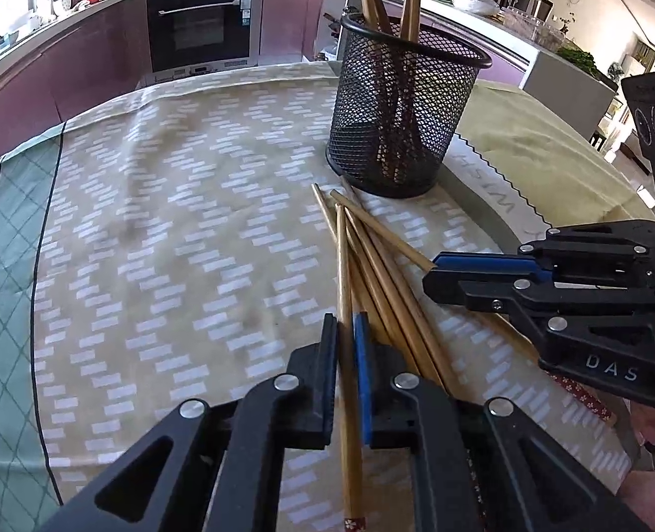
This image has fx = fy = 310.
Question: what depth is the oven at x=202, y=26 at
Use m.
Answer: 1.517

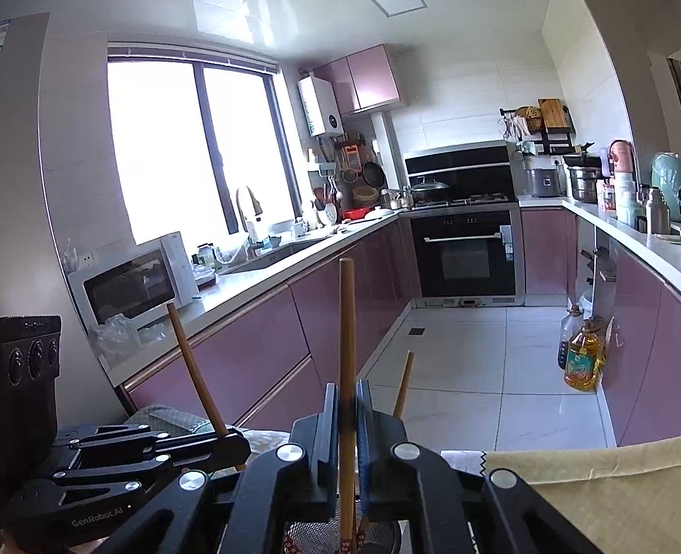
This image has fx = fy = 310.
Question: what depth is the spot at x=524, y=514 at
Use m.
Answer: 0.045

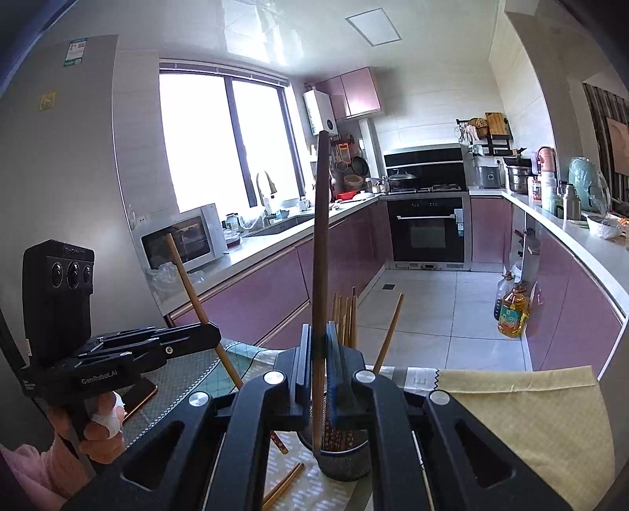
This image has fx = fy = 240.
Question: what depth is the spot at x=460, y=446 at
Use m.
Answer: 0.043

